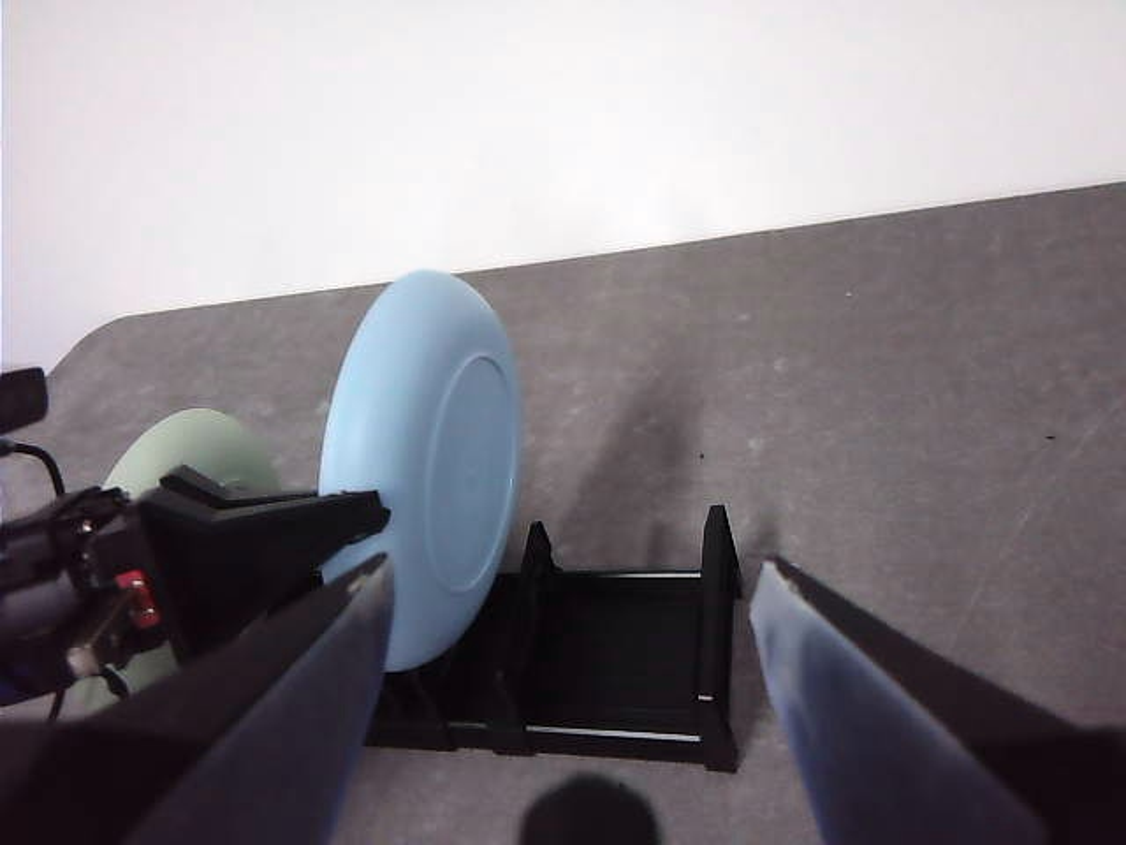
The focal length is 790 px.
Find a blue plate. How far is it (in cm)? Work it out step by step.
Position in the image: (431, 467)
Edge pixels: (395, 672), (442, 273)
Apparent size = √((442 − 395)² + (672 − 273)²) = 402 px
True size ≈ 19.5 cm
Distance = focal length × true size ÷ apparent size = 790 × 19.5 ÷ 402 = 38.3 cm
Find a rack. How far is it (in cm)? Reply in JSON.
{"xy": [616, 661], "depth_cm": 48.0}
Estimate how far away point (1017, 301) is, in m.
0.611
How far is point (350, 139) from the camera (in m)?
0.795
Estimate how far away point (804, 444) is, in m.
0.569
